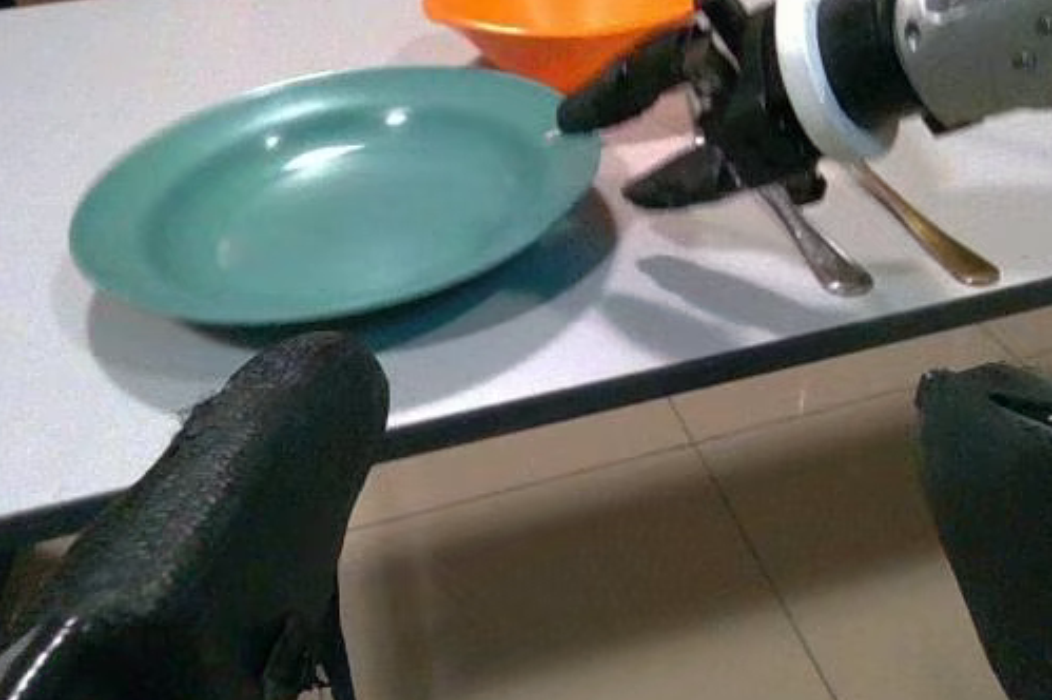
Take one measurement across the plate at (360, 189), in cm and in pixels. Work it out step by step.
True size ≈ 22.2 cm
Edges: (70, 247), (597, 142)
Apparent size = sqrt((597 - 70)^2 + (247 - 142)^2) = 537 px
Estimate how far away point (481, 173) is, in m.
0.415
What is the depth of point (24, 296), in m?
0.382
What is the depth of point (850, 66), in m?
0.250
